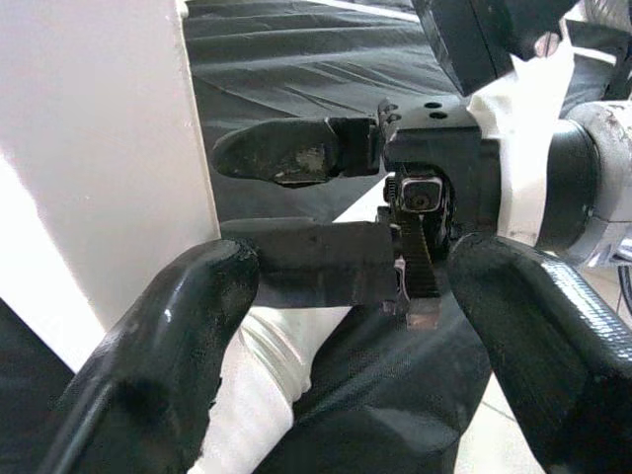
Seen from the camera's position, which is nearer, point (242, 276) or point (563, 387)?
point (563, 387)

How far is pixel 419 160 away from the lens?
0.119 metres

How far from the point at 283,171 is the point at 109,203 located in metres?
0.098

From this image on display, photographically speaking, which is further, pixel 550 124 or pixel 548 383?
pixel 550 124

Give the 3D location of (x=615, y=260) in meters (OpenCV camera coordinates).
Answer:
(0.099, 0.008, 0.132)

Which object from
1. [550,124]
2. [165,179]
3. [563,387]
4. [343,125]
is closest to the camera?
[563,387]

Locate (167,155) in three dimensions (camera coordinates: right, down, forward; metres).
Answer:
(-0.031, -0.017, 0.082)

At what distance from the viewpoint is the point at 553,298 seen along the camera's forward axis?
6.5 cm

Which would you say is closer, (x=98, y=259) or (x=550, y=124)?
(x=98, y=259)

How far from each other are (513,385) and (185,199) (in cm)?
7.7

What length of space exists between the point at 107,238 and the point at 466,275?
0.080m

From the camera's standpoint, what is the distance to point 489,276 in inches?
3.24

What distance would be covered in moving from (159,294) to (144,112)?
3.6 centimetres

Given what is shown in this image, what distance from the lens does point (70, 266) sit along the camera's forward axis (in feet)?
0.266

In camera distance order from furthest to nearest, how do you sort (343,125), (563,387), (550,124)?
1. (343,125)
2. (550,124)
3. (563,387)

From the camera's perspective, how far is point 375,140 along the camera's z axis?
0.164m

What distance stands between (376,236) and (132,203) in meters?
0.064

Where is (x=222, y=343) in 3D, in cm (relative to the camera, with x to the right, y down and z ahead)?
(-1.9, 2.1, 7.9)

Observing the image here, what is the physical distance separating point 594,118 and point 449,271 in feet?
0.246

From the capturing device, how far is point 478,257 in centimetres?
8.8

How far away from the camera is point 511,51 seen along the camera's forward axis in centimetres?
9.9

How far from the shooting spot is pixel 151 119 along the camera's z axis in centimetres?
7.8

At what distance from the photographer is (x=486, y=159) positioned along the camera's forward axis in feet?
0.389
